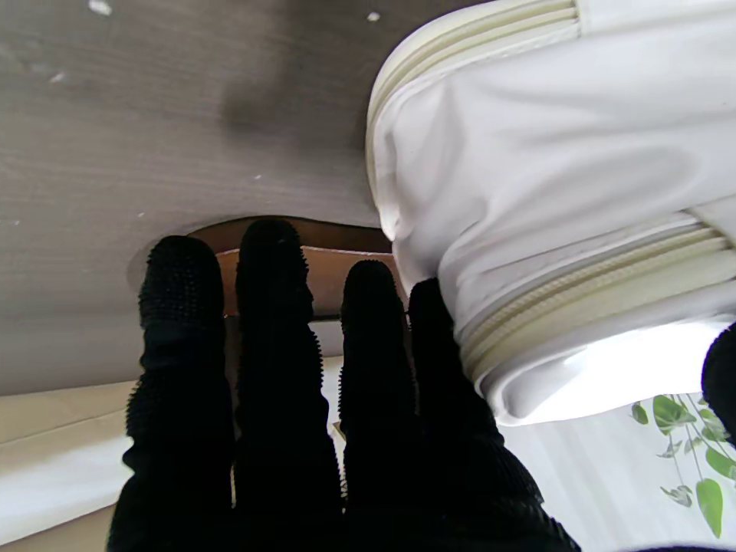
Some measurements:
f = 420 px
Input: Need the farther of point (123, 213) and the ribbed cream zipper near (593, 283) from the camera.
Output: point (123, 213)
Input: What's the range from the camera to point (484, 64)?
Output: 0.106 meters
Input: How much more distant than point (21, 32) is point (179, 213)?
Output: 0.077 meters
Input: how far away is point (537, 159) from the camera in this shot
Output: 0.104 meters
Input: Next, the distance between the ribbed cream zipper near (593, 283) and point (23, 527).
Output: 0.460 meters
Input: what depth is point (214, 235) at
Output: 0.181 meters
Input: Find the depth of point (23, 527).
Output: 0.336 meters
